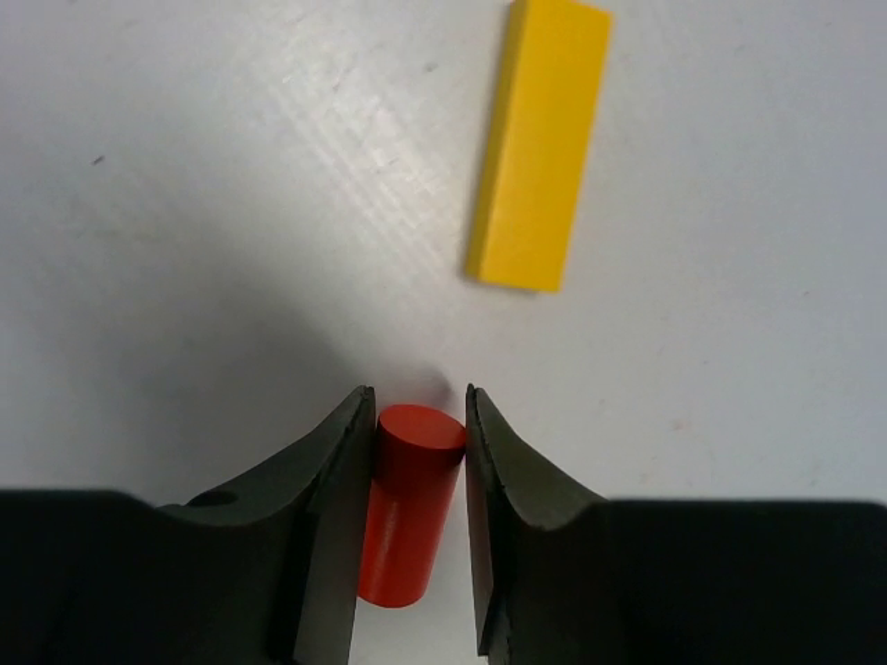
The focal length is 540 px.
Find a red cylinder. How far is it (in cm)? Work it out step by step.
Location: (409, 499)
Opposite edges: (400, 606), (425, 406)
Size in the image = √((425 − 400)² + (606 − 406)²) = 202 px
True size ≈ 5.3 cm
Distance = focal length × true size / size in the image = 540 × 5.3 / 202 = 14.2 cm
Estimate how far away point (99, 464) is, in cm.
14.2
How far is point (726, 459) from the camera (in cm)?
20.1
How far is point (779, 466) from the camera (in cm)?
21.0
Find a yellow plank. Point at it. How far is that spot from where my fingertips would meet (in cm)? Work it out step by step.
Where the fingertips would meet: at (420, 401), depth ≈ 14.9 cm
Yellow plank: at (541, 139), depth ≈ 14.3 cm
Ahead = object depth − fingertip depth = 14.3 − 14.9 = -0.6 cm
Right of the fingertips ≈ 3.2 cm
Down from the fingertips ≈ -7.0 cm
Total distance = √(ahead² + right² + down²) = √((-0.6)² + 3.2² + (-7.0)²) = 7.7 cm
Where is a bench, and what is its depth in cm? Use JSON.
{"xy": [180, 207], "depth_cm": 13.4}
